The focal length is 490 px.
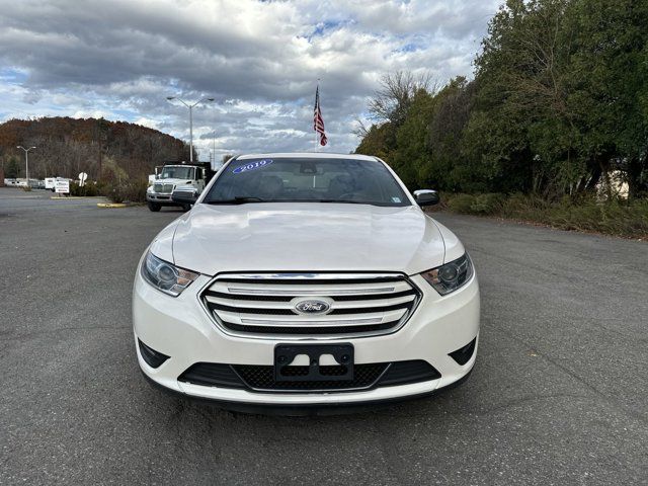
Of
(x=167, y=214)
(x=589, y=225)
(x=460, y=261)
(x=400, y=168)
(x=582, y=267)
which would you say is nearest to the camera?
(x=460, y=261)

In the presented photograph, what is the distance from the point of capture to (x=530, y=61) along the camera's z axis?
18.3 metres

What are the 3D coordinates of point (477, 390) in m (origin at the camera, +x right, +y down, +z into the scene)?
(0.97, 0.93, 3.08)

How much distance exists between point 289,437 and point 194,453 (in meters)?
0.48

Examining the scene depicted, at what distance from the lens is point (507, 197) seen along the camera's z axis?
22.5 m

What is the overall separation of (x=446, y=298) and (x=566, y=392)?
1.30 meters

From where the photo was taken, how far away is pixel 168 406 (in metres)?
2.84

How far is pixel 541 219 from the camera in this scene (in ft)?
57.3

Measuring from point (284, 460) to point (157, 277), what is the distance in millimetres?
1117

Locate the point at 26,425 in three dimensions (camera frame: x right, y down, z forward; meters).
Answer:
(-1.61, 0.99, 2.63)

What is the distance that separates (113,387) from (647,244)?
12034 millimetres

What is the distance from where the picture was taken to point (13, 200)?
30188 mm

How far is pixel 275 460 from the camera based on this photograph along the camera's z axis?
7.66ft

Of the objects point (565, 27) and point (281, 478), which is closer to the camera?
point (281, 478)

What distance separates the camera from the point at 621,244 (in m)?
11.2

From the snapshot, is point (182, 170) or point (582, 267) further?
point (182, 170)

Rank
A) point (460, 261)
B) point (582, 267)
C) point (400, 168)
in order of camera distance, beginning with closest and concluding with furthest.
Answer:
point (460, 261) < point (582, 267) < point (400, 168)

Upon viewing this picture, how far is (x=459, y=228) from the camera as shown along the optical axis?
1567cm

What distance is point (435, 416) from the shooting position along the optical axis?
2742 millimetres

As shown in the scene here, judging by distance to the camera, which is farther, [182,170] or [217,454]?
[182,170]

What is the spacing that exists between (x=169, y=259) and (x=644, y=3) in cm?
1668

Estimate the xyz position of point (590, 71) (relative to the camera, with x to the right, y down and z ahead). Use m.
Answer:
(8.49, -5.46, 15.45)

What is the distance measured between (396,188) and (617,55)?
1510 cm
